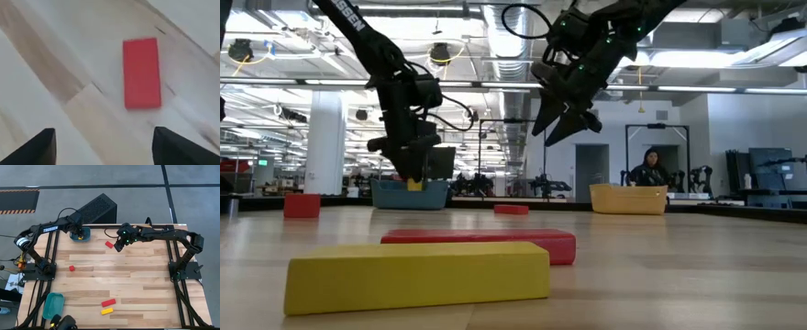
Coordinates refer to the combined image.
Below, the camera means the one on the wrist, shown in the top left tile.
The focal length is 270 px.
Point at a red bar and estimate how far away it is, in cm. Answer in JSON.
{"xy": [141, 73], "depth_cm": 23.0}
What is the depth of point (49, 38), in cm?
28.4
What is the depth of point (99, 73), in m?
0.257
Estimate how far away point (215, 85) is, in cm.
22.4
